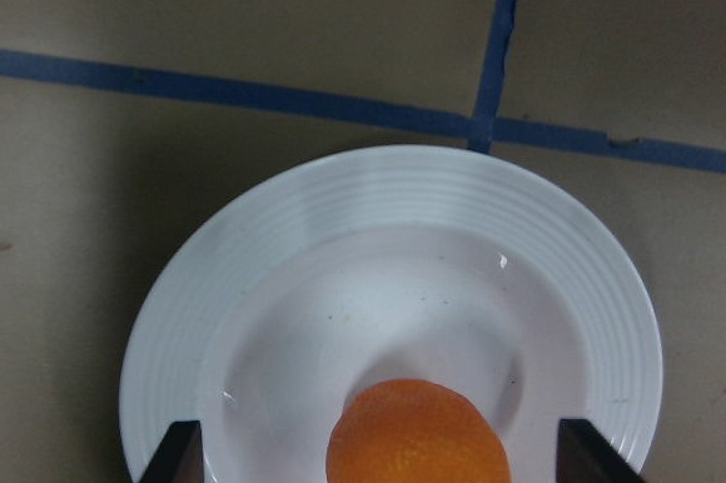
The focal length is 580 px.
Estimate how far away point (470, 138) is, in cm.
24.2
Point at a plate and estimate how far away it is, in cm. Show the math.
Position in the image: (371, 264)
Opposite edges: (132, 335), (659, 335)
Apparent size = 659 - 132 = 527 px
Physical size: about 20.7 cm
Distance from the camera = focal length * physical size / apparent size = 580 * 20.7 / 527 = 22.8 cm
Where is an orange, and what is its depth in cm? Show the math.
Position in the image: (416, 458)
Opposite edges: (327, 452), (505, 452)
Apparent size = 505 - 327 = 178 px
Physical size: about 6.8 cm
Distance from the camera = focal length * physical size / apparent size = 580 * 6.8 / 178 = 22.2 cm
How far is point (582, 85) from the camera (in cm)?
23.9
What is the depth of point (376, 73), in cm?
23.1
